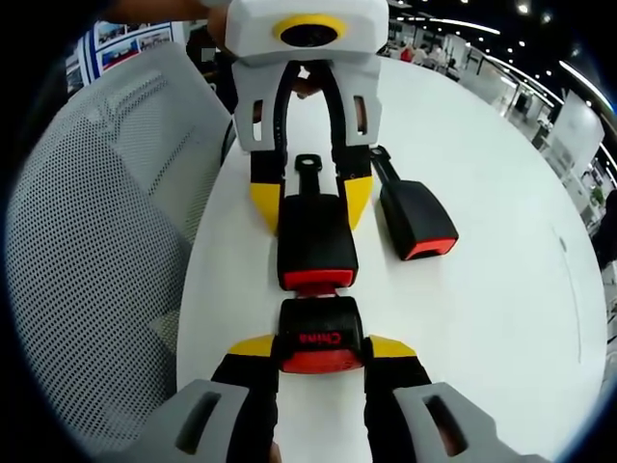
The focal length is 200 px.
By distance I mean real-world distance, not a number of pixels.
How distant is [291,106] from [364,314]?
0.35 metres

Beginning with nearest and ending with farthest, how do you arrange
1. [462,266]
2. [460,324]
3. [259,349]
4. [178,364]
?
[259,349], [178,364], [460,324], [462,266]

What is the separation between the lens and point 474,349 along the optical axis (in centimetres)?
12.1

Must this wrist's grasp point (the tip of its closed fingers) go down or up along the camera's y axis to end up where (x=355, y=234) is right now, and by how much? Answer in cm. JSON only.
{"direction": "up", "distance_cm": 6.6}

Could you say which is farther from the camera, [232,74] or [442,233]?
[442,233]

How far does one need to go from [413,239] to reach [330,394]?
12.9 centimetres

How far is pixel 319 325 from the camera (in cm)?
11.3

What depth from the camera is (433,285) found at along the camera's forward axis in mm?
154

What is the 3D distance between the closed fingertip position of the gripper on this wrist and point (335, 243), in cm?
6.2

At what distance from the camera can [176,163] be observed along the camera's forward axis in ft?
0.57

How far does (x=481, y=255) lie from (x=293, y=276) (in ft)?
0.66

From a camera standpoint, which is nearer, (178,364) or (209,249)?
(178,364)

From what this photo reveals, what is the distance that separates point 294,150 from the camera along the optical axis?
0.781 ft

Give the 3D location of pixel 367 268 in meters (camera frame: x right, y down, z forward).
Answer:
(0.043, 0.024, 0.162)

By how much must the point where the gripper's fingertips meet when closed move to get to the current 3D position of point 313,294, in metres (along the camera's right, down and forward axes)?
(-0.005, -0.024, 0.009)

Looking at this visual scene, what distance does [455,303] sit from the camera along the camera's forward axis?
5.71 inches

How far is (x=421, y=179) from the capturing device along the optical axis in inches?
8.74

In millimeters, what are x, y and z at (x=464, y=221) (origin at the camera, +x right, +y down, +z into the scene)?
(175, -21, 192)

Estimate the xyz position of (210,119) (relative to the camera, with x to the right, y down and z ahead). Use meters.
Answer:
(-0.144, -0.167, 0.221)

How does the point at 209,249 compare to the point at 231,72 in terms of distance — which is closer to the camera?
the point at 231,72

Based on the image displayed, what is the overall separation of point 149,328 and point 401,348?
0.18 m

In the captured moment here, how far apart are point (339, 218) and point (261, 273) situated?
7.5 centimetres

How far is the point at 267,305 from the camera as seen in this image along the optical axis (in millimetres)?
144

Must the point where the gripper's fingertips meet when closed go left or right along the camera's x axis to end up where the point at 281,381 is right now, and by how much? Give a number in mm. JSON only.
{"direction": "left", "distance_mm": 27}

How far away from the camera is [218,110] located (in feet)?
0.77

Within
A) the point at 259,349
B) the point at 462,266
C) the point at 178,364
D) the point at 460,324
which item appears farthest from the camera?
the point at 462,266

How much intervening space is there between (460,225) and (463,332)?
11.9 cm
